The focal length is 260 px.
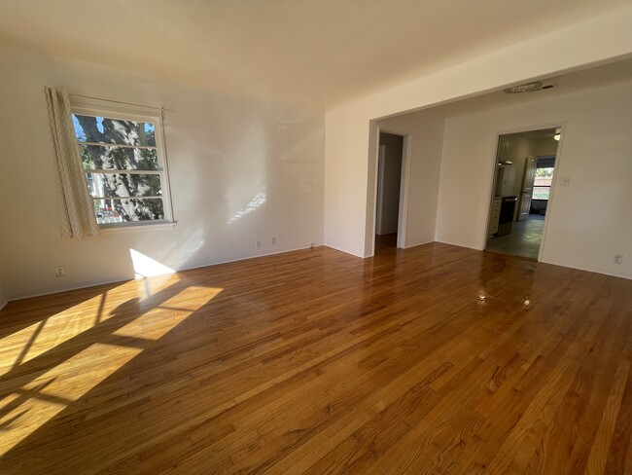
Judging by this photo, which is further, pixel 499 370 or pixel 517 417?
pixel 499 370

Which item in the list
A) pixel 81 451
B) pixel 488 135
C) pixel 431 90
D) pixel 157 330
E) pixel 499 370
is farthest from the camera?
pixel 488 135

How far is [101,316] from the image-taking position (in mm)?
2570

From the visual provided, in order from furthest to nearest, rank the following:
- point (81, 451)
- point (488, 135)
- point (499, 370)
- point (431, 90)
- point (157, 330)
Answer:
1. point (488, 135)
2. point (431, 90)
3. point (157, 330)
4. point (499, 370)
5. point (81, 451)

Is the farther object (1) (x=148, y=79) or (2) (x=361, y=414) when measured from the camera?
(1) (x=148, y=79)

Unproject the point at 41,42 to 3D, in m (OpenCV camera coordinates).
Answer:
(-2.64, -1.88, 2.48)

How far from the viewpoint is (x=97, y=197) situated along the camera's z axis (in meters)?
3.26

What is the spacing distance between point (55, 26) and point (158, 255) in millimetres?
2520

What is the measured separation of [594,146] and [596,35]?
2.48 meters

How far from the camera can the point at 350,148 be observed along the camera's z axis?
4453 millimetres

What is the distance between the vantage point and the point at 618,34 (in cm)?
193

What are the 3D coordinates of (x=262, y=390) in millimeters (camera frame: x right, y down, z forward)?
(-350, 994, 1673)

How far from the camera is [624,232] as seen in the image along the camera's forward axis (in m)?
3.55

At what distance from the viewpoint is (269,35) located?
2.34 m

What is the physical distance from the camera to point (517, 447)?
1320 millimetres

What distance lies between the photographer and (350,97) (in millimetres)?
4008

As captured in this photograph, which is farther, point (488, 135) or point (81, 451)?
point (488, 135)

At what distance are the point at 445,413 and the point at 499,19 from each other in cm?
291

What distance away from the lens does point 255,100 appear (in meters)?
4.07

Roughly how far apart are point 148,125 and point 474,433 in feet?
14.8

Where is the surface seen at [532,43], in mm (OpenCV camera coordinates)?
(1939, -1739, 2311)

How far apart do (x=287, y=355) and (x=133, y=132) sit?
11.3ft

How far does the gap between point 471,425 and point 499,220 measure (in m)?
6.05
